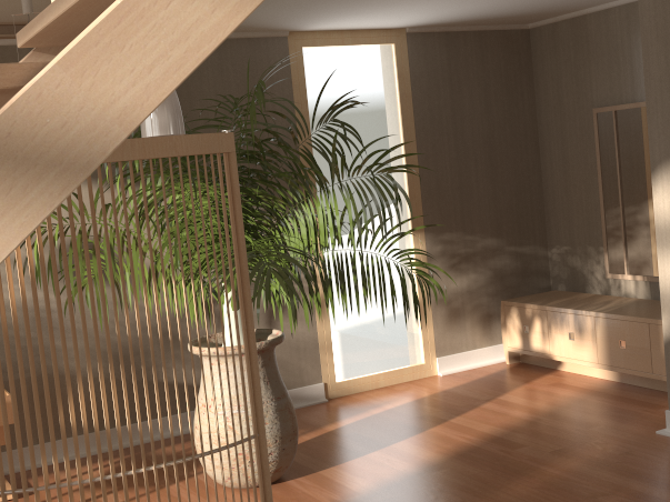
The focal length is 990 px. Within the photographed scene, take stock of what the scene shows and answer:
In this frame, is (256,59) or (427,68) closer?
(256,59)

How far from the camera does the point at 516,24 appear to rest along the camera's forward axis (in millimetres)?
7086

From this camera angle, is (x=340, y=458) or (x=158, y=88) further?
(x=340, y=458)

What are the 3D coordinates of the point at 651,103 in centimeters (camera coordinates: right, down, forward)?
(156, -73, 487)

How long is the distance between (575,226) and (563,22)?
4.69 ft

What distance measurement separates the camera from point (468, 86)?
6.94 metres

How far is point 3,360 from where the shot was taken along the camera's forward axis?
18.0ft

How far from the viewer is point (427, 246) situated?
682 centimetres

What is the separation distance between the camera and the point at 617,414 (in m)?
5.48

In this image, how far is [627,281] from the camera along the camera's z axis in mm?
6661

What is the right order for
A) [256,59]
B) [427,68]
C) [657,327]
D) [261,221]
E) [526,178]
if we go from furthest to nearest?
[526,178] > [427,68] > [256,59] > [657,327] > [261,221]

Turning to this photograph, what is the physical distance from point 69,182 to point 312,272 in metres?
3.59

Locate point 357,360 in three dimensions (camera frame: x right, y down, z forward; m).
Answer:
(0.15, 0.73, 6.60)

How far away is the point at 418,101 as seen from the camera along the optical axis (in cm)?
675

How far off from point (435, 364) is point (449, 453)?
183cm

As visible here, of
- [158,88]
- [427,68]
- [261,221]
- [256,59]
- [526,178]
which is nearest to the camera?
[158,88]

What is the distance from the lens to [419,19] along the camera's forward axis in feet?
20.7

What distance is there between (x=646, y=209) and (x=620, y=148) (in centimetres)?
45

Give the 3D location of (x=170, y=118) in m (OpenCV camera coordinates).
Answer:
(-0.52, -0.42, 3.12)

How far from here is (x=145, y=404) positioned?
590 cm

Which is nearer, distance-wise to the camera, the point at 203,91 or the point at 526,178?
the point at 203,91

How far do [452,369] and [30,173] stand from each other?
19.7 ft

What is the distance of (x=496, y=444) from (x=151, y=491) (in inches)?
70.0
